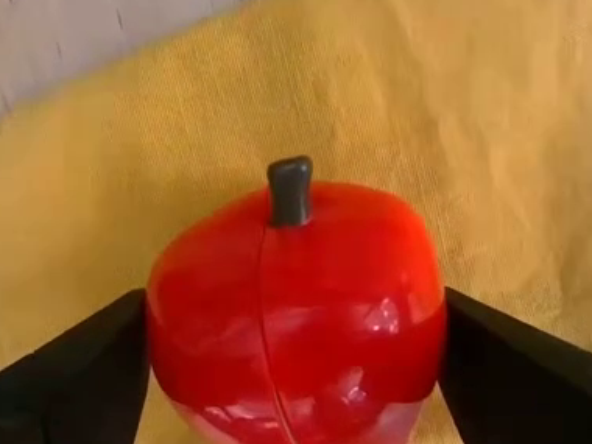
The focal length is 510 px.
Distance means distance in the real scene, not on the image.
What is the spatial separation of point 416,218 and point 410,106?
0.108 feet

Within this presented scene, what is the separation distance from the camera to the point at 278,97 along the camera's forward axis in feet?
0.382

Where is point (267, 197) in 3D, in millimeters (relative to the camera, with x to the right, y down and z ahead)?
(-6, -5, 96)

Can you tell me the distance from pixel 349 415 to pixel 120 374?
38mm

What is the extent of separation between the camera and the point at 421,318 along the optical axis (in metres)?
0.085

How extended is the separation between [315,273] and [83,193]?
71 millimetres

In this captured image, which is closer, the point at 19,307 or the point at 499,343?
the point at 499,343

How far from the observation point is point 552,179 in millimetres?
119

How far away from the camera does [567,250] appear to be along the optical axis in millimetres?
120

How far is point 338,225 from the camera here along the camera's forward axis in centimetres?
8.8

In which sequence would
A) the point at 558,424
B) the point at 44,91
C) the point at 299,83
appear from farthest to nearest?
1. the point at 44,91
2. the point at 299,83
3. the point at 558,424

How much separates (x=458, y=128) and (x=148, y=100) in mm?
73

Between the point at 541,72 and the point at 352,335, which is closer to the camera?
the point at 352,335

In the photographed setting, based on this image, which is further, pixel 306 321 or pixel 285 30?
pixel 285 30

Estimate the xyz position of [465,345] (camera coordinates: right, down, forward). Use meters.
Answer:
(0.029, 0.022, 0.091)

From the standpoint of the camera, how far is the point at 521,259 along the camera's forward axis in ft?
0.395

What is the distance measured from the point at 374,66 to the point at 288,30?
2.1cm

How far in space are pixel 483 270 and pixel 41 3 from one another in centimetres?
13.7

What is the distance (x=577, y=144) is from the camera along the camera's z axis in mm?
118

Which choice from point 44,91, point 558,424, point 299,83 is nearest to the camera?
point 558,424

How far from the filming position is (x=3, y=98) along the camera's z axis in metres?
0.138

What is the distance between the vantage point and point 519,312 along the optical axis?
12.1 centimetres

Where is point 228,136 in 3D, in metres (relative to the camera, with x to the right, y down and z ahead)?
(-0.016, -0.020, 0.118)
